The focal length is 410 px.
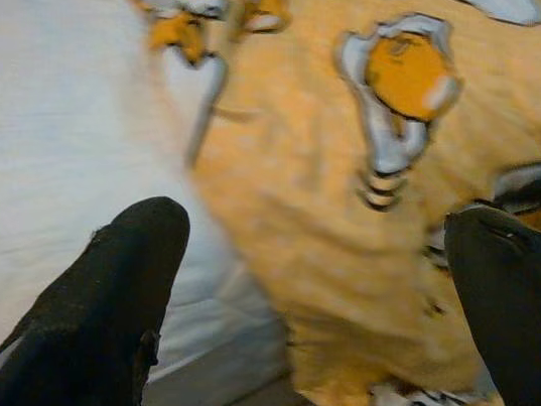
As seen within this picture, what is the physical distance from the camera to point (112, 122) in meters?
0.380

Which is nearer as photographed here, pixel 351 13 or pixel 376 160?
pixel 376 160

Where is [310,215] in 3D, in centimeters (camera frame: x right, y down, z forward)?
(3.4, 1.0, 34.3)

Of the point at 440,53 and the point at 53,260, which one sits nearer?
the point at 53,260

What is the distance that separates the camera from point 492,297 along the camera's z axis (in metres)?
0.079

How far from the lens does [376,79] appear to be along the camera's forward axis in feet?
1.323

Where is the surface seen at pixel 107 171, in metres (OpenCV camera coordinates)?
(-0.136, -0.026, 0.347)

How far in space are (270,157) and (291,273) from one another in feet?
0.322

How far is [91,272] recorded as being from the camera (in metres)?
0.068

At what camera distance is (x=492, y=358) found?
0.254ft

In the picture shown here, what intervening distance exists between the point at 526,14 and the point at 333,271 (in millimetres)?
407

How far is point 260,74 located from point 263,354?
11.29 inches

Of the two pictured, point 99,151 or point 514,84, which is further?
point 514,84

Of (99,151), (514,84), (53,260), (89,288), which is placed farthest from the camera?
(514,84)

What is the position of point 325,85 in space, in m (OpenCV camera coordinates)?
(0.054, -0.114, 0.396)

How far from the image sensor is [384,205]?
0.364 metres

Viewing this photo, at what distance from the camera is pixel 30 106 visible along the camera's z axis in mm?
390

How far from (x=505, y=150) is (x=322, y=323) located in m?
0.247

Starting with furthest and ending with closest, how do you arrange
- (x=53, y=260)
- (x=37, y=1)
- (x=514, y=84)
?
1. (x=37, y=1)
2. (x=514, y=84)
3. (x=53, y=260)

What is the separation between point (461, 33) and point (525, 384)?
1.570 feet

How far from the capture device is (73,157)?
1.162 feet

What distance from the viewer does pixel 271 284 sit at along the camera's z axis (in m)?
0.342

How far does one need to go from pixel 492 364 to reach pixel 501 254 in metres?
0.021
